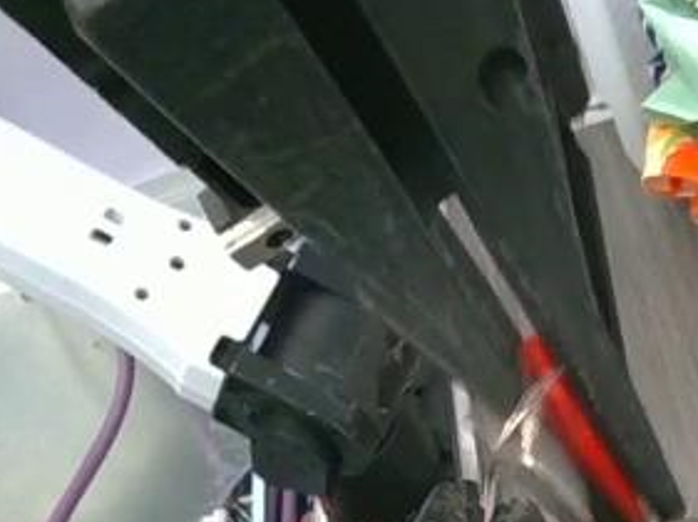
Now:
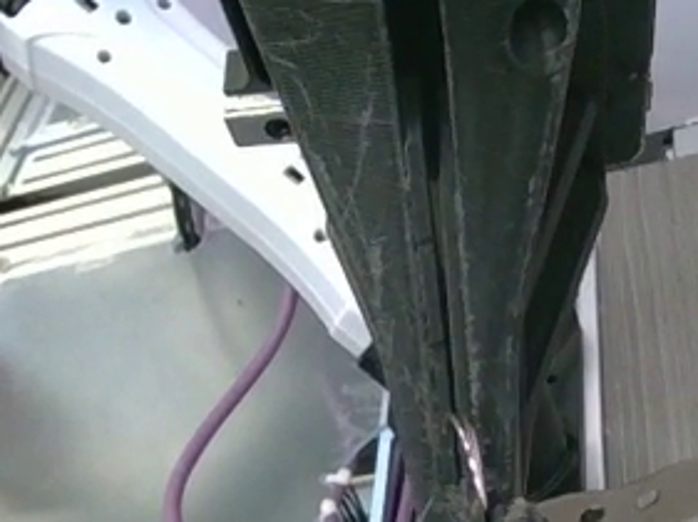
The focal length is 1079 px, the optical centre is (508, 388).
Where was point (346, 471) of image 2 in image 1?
[221, 511]
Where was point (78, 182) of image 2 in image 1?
out of view
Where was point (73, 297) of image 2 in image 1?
out of view
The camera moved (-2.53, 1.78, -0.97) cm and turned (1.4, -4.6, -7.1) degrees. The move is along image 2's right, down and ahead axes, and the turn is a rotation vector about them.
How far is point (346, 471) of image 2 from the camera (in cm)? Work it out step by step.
Same point in image 1: (221, 511)
Lens distortion: small
Without the rotation = (221, 511) rotated by (-1.4, 4.6, 7.1) degrees = (297, 505)
Parallax in x = 297 - 346 = -49 px
Pixels from centre = 297 - 508 = -211 px
Depth = (focal length * move right - pixels from centre * move ahead) / parallax = (1079 * (-2.53) - (-211) * (-0.97)) / (-49) = (-2729.87 - 204.67) / (-49) = -2934.54 / (-49) = 59.9 cm
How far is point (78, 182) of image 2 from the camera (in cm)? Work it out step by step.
Same point in image 1: out of view, so can't triangulate
Estimated depth ≈ 88.0 cm
